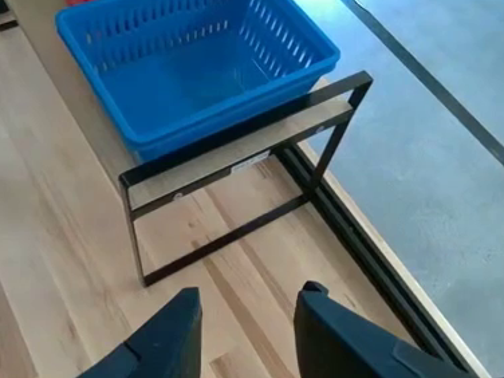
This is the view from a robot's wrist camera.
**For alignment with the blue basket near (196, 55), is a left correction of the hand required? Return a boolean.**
true

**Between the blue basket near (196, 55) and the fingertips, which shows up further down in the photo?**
the fingertips

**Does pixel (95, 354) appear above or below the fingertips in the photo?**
below

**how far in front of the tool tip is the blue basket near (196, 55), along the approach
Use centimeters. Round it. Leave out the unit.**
28

